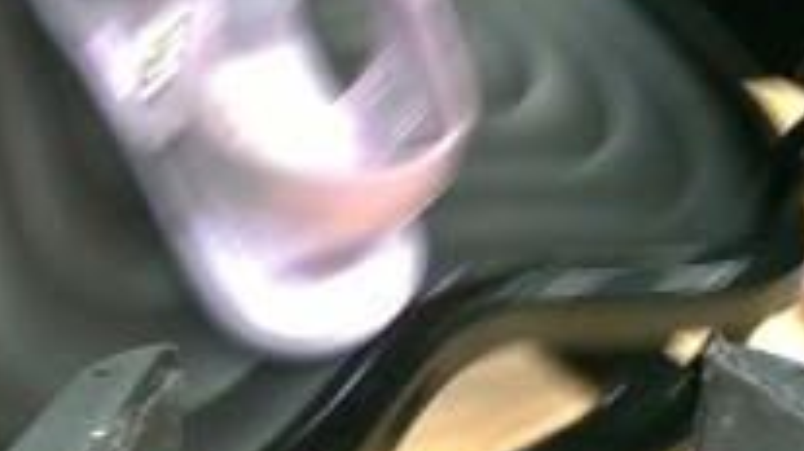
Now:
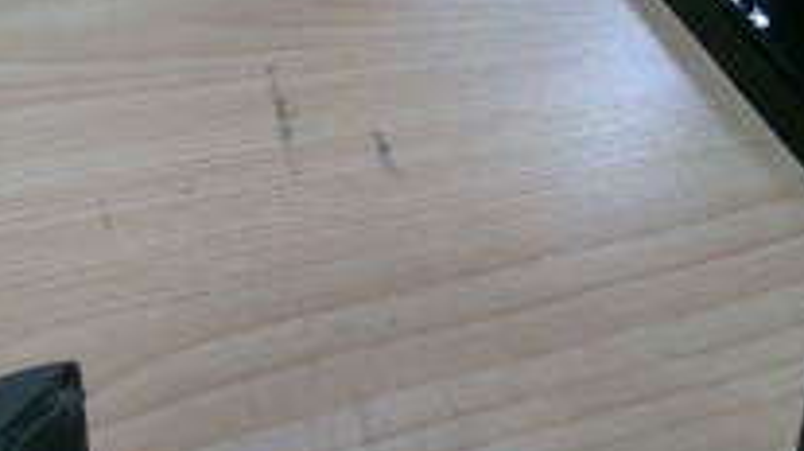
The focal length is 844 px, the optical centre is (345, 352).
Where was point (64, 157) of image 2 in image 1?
out of view
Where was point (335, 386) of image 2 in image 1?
out of view
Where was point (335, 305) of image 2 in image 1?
out of view
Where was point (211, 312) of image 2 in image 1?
out of view
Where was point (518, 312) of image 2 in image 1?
out of view
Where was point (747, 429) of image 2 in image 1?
out of view
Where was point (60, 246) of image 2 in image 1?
out of view
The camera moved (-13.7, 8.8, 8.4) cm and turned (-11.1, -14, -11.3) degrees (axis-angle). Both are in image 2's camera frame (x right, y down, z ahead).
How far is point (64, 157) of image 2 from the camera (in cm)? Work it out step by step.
Match in image 1: out of view, so can't triangulate
Depth by eye ≈ 19.3 cm
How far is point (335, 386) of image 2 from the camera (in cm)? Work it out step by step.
Match in image 1: out of view, so can't triangulate
Depth by eye ≈ 15.3 cm
